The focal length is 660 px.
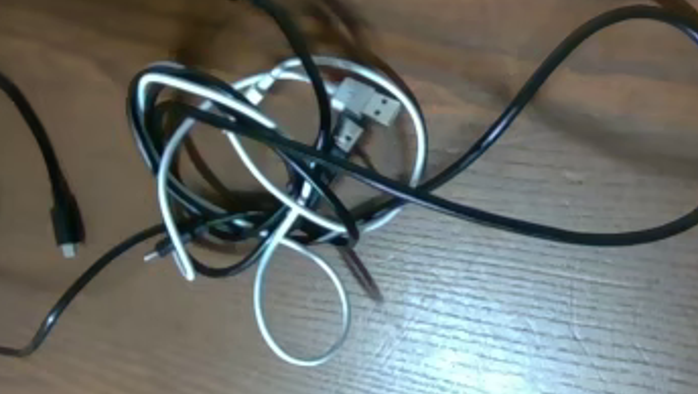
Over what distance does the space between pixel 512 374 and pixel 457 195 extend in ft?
0.259

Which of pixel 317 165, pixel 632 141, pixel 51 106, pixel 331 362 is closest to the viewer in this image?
pixel 632 141

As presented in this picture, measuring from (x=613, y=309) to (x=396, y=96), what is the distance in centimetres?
12.0

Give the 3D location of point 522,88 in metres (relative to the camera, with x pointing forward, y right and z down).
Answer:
(0.247, 0.066, -0.041)

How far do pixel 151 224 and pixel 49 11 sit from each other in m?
0.115

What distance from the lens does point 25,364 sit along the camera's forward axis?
15.83 inches

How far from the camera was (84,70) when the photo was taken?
338 mm

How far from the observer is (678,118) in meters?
0.225

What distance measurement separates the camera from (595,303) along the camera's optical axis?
24.8 cm

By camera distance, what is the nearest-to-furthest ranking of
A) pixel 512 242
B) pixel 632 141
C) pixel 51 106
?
1. pixel 632 141
2. pixel 512 242
3. pixel 51 106

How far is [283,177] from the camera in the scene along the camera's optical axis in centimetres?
30.0

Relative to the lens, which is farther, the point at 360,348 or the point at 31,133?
the point at 31,133

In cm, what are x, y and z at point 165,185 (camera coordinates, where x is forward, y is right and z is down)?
(31.7, -8.5, -0.5)

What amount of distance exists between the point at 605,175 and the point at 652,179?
0.054 ft

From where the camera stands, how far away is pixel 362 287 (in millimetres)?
292

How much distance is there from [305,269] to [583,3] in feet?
0.528

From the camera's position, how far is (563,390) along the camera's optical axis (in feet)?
0.852

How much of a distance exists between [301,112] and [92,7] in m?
0.121

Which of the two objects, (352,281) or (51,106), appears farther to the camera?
(51,106)

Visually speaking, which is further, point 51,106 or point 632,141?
point 51,106

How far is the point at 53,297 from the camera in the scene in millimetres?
380

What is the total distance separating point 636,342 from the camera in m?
0.244

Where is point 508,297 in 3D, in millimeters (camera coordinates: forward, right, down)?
(263, 65, 41)
